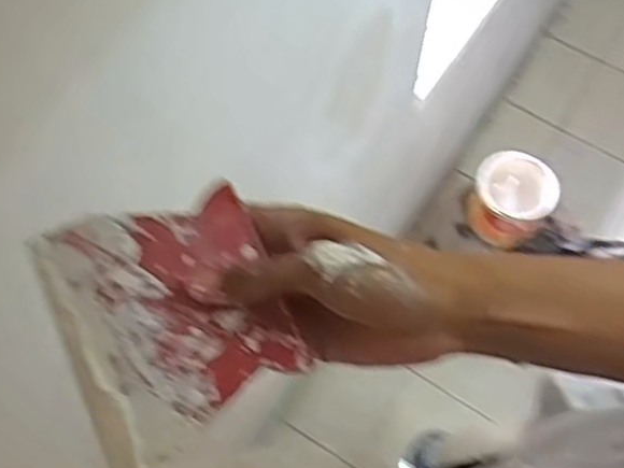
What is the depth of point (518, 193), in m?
1.581
